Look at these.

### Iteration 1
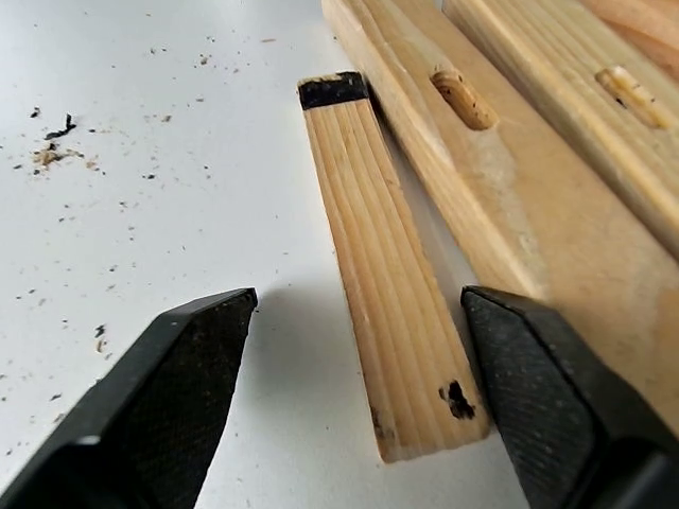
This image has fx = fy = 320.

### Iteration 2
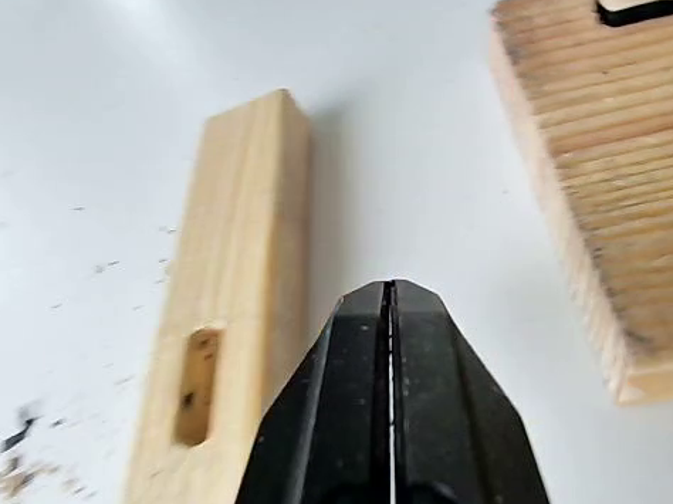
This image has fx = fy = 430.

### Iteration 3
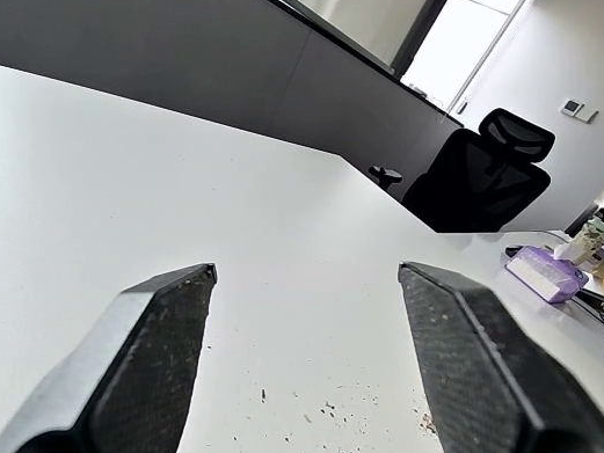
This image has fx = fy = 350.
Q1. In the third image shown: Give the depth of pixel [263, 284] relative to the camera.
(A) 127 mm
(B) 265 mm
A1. B

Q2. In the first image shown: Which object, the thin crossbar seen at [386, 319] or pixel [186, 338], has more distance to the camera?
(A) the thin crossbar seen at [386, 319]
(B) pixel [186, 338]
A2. A

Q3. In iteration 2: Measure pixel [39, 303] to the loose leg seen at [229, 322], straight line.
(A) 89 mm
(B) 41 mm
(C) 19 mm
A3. A

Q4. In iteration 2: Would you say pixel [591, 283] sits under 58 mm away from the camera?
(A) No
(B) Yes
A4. A

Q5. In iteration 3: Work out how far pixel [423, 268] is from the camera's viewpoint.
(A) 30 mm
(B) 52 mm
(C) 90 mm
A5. C

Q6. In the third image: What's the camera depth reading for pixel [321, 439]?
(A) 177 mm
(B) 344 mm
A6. A

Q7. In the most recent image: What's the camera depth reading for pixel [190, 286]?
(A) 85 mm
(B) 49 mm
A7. A

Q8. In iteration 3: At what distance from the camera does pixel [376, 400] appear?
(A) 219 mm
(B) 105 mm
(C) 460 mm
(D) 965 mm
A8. A

